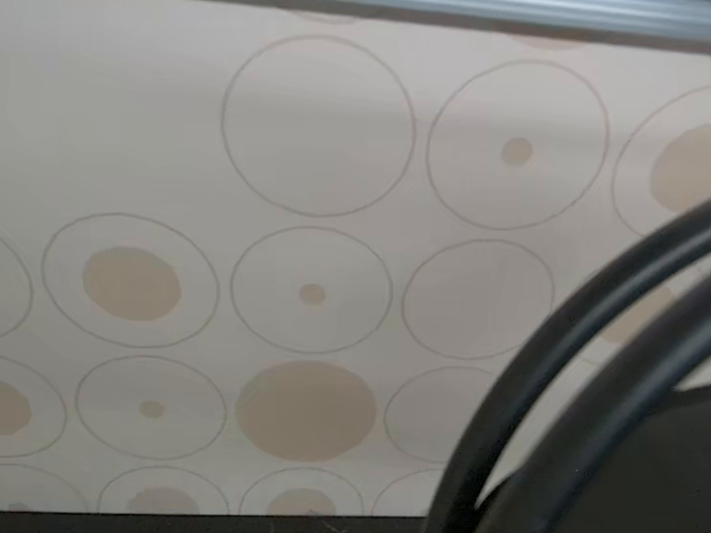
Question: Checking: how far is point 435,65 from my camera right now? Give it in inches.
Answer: 12.9 inches

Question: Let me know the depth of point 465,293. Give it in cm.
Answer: 42.6 centimetres

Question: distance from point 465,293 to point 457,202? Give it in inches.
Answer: 2.7 inches

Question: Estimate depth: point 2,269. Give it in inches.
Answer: 16.3 inches

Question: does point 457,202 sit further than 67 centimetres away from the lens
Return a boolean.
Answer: false

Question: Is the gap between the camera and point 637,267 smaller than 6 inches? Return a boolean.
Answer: true

